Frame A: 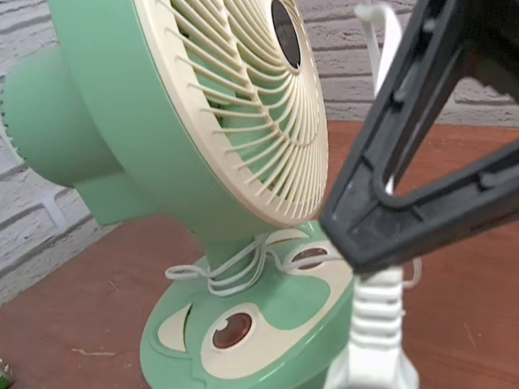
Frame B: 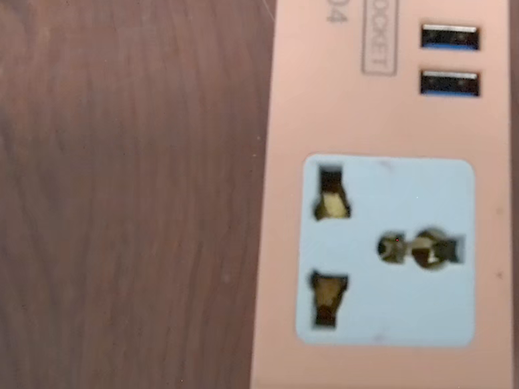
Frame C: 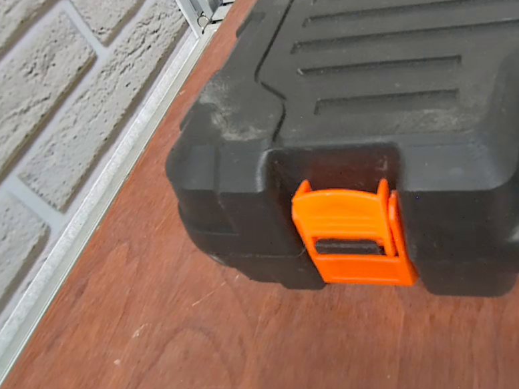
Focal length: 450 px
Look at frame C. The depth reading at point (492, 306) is 159 mm.
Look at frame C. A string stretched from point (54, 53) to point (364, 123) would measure 285 mm.
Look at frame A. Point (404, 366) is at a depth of 111 mm.
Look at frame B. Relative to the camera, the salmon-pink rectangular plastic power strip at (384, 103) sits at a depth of 75 mm.
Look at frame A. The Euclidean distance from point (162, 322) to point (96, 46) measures 258 mm.
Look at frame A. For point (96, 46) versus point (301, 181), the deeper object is point (301, 181).
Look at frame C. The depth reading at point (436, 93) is 134 mm.
